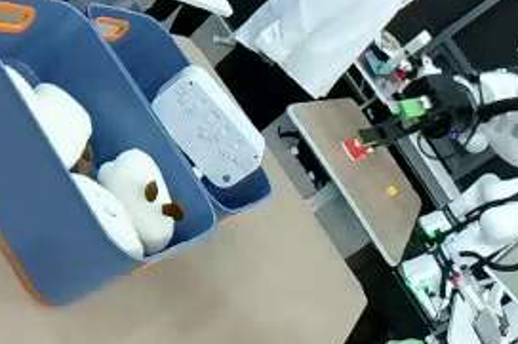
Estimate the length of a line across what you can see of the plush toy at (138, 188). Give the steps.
Real span ≈ 8.9 cm
Edge pixels: (118, 157), (171, 239)
Apparent span = sqrt((171 - 118)^2 + (239 - 157)^2) = 98 px
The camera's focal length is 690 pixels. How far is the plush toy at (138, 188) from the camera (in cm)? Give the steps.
Distance = focal length * real span / apparent span = 690 * 8.9 / 98 = 62.7 cm
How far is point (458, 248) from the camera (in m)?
2.116
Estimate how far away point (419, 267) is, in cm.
211.0
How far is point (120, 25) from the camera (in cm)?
83.5
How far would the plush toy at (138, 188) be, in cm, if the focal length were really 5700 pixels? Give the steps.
Distance = focal length * real span / apparent span = 5700 * 8.9 / 98 = 517.7 cm
